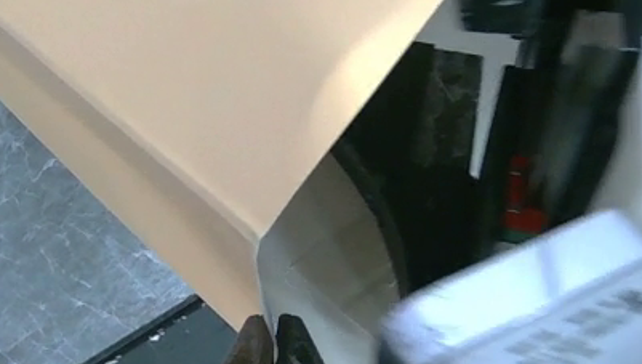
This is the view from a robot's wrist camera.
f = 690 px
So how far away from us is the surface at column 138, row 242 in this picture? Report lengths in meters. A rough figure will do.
The camera is 0.35 m from the surface at column 138, row 242.
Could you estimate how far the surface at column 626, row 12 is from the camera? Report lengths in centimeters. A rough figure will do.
12 cm.
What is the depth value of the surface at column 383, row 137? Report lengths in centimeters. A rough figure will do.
The camera is 20 cm from the surface at column 383, row 137.
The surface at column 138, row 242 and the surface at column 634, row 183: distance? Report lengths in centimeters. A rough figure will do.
About 29 cm apart.
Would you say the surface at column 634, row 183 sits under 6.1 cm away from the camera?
No.
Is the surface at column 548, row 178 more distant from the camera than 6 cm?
Yes.
